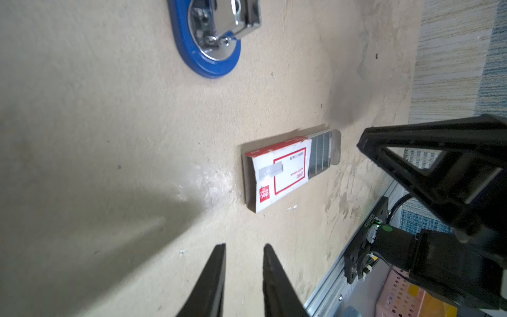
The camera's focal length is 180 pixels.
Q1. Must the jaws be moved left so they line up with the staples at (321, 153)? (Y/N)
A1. N

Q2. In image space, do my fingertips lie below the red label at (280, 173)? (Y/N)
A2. Y

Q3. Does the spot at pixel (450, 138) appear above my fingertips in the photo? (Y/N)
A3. Y

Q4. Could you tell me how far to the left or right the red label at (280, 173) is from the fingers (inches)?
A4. right 1.2 inches

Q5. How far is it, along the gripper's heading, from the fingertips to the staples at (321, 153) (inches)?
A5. 3.8 inches

